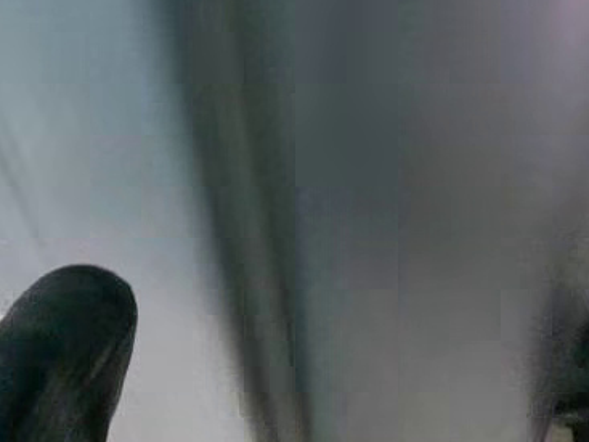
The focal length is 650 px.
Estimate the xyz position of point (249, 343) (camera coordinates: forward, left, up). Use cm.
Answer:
(9.9, 0.7, -1.9)

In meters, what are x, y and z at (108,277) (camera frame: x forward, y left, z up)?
(0.081, 0.023, -0.007)

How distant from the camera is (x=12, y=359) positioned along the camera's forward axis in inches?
2.66

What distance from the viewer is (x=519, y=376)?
0.282ft

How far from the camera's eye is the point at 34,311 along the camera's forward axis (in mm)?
70

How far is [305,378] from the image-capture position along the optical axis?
0.310 ft

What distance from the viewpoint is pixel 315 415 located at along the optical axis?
99 millimetres

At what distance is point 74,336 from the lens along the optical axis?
7.7 cm

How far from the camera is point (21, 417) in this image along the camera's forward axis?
6.4 cm

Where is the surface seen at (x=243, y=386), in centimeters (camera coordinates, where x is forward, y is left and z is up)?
(10.8, 0.9, -2.8)

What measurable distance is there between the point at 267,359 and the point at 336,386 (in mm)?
11

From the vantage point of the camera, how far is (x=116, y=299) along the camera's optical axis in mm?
66

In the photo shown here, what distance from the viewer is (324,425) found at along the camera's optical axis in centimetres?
9.9
